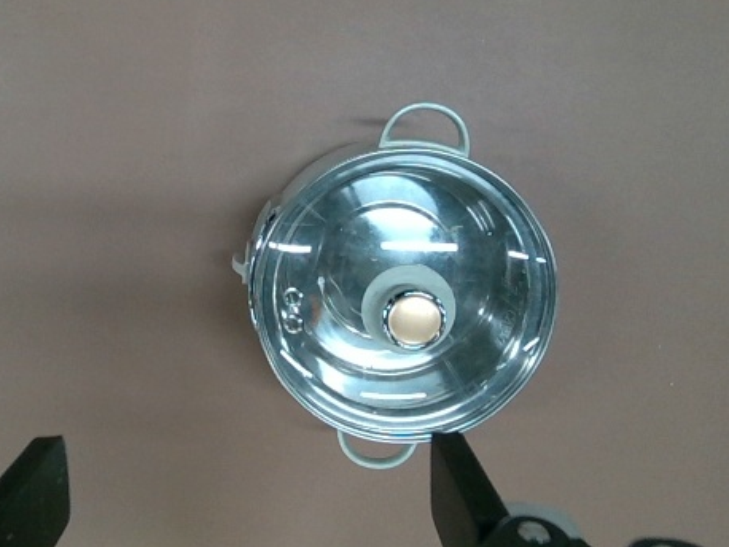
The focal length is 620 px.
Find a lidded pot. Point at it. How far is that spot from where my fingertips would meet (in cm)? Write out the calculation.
Where the fingertips would meet: at (250, 444), depth ≈ 16.4 cm
Lidded pot: at (406, 312), depth ≈ 43.6 cm
Ahead = object depth - fingertip depth = 43.6 - 16.4 = 27.2 cm
Right of the fingertips ≈ 9.3 cm
Down from the fingertips ≈ 0.5 cm
Straight-line distance = sqrt(ahead^2 + right^2 + down^2) = sqrt(27.2^2 + 9.3^2 + 0.5^2) = 28.8 cm
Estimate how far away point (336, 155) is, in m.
0.602
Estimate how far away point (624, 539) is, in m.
0.650
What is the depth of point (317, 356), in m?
0.526
